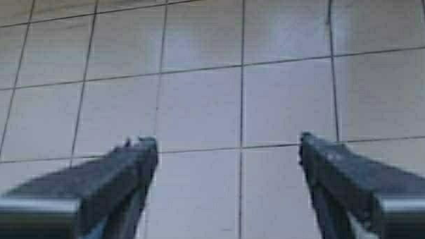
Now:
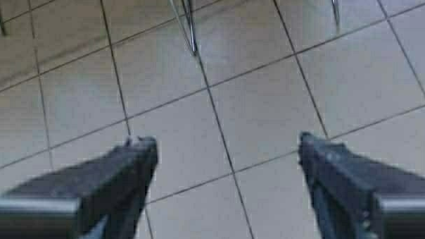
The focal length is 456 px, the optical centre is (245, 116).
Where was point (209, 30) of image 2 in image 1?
[347, 3]
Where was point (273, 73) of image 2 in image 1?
[403, 59]
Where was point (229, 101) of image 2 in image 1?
[350, 75]
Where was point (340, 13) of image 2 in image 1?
out of view
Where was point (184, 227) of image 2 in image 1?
[279, 181]
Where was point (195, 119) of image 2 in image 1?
[311, 83]
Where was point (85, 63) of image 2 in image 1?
[215, 4]
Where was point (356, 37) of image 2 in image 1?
out of view
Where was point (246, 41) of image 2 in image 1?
[381, 23]
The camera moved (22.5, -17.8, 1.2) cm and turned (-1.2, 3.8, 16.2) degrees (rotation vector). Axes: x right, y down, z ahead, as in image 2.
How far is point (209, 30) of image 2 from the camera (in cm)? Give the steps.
Match in image 1: (347, 3)
Lens distortion: small
Without the rotation = (347, 3) rotated by (1.2, -3.8, -16.2) degrees = (280, -26)
Shift in x = 280 - 209 = 71 px
Pixels from centre = 280 - 245 = 35 px
Depth = (focal length * move right - pixels from centre * move ahead) / shift = (456 * 22.5 - 35 * 1.2) / 71 = (10260 - 42) / 71 = 10218 / 71 = 143.9 cm
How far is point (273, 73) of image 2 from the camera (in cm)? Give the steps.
Match in image 1: (403, 59)
Lens distortion: small
Without the rotation = (403, 59) rotated by (1.2, -3.8, -16.2) degrees = (348, 14)
Shift in x = 348 - 273 = 75 px
Pixels from centre = 348 - 245 = 103 px
Depth = (focal length * move right - pixels from centre * move ahead) / shift = (456 * 22.5 - 103 * 1.2) / 75 = (10260 - 123.6) / 75 = 10136.4 / 75 = 135.2 cm
